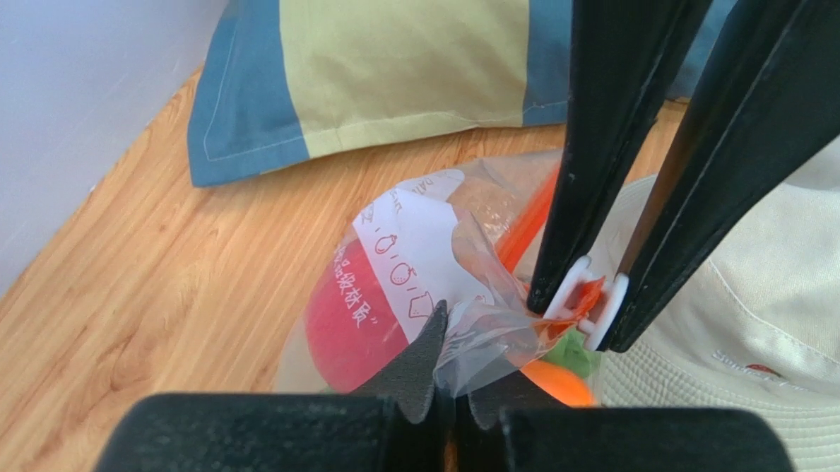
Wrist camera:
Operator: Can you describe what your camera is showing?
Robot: Black gripper fingers are holding a clear plastic bag with colourful items inside, on a wood-grain surface beside a white hat and a blue and yellow striped fabric item.
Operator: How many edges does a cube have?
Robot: Twelve edges
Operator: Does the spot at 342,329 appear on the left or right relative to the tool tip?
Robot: left
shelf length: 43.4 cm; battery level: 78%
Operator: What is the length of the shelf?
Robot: The shelf is 43.4 cm long.
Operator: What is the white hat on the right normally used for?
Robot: Shading the head from sun
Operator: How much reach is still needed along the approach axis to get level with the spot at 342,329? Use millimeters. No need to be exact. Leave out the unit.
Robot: 7
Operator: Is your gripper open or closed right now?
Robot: It is mostly closed, with its fingers pinching the plastic bag.
